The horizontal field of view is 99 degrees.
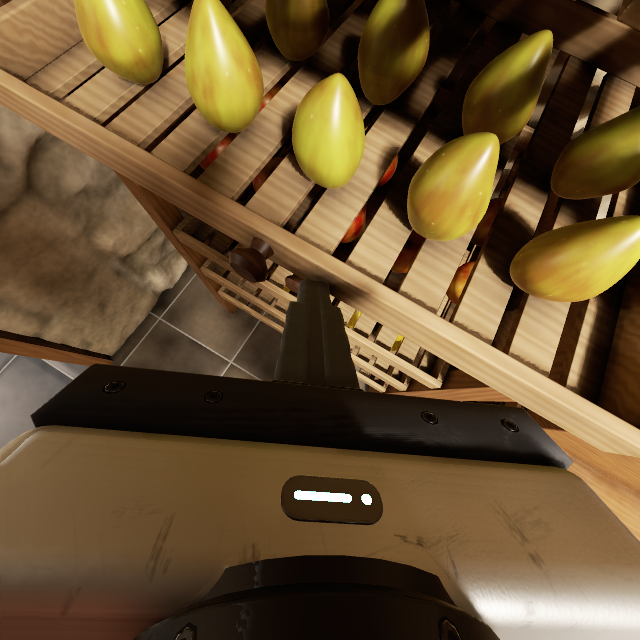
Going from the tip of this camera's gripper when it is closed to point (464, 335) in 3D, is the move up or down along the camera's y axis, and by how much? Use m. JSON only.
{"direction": "down", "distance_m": 0.029}

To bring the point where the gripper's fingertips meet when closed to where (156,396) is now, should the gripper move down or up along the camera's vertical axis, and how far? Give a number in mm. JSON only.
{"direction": "down", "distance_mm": 38}

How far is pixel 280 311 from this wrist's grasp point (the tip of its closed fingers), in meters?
0.474

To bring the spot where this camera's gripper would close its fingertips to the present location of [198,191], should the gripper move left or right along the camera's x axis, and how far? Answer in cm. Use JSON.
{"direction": "left", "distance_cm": 8.0}

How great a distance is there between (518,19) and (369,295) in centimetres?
43.1

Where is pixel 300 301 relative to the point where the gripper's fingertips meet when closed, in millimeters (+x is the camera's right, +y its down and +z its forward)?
(-6, 8, -46)

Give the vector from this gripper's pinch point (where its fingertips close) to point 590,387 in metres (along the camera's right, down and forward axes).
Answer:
(0.220, 0.072, 0.008)

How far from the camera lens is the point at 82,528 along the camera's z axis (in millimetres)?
41

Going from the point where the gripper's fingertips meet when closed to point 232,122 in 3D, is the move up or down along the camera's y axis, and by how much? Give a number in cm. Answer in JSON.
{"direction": "up", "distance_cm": 14.7}

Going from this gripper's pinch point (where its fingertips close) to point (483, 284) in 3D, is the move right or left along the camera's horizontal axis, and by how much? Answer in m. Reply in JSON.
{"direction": "right", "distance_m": 0.146}

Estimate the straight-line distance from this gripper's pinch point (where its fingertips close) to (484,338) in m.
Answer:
0.143

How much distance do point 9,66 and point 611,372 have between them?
56.7 centimetres

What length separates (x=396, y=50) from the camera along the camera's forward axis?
0.223 m

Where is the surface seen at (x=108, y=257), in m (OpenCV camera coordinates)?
(-0.604, -0.179, 0.776)

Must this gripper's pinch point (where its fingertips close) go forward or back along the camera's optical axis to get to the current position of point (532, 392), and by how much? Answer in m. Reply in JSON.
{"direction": "back", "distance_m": 0.028}

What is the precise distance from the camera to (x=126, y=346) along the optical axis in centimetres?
100.5

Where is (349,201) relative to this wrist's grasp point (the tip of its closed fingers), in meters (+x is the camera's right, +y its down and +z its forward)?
(0.032, -0.088, 0.038)

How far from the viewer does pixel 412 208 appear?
206 millimetres

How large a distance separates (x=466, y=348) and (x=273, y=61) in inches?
13.49

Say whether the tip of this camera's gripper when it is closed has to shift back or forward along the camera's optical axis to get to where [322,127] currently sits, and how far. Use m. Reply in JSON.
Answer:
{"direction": "back", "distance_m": 0.024}
